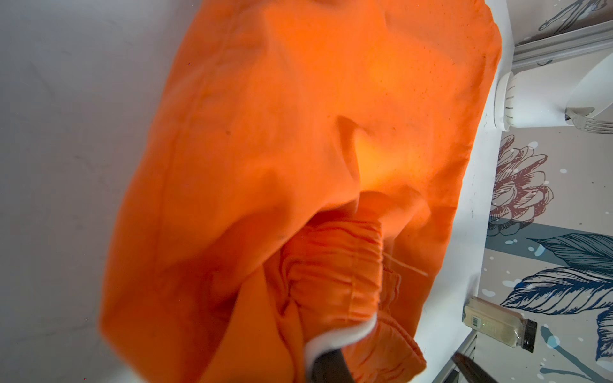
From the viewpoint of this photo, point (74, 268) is 0.07 m away.
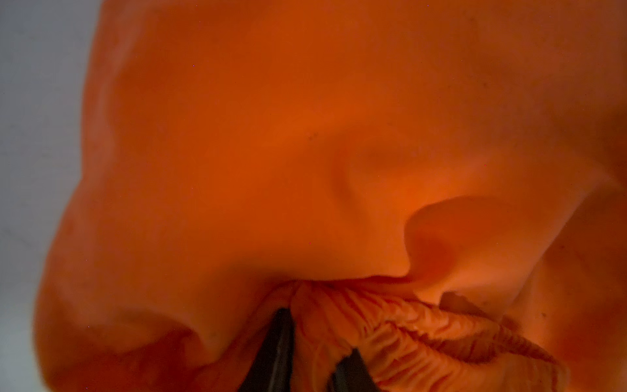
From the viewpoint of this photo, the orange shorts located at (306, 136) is 0.08 m away.
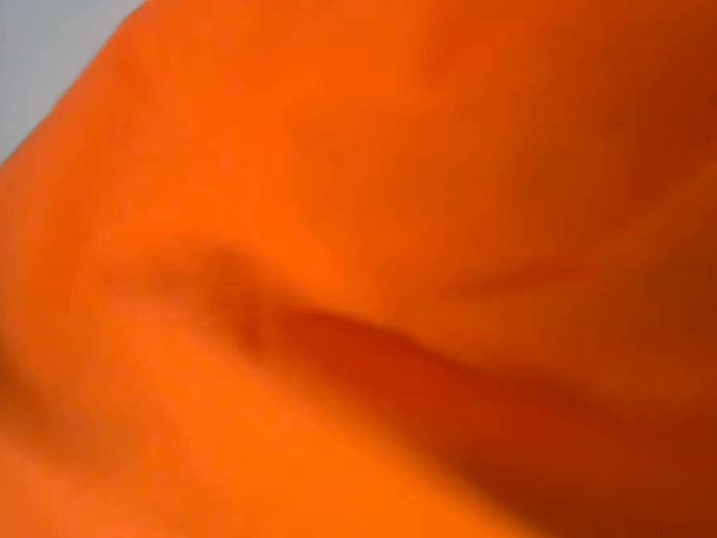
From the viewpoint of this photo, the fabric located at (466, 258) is 0.14 m away.
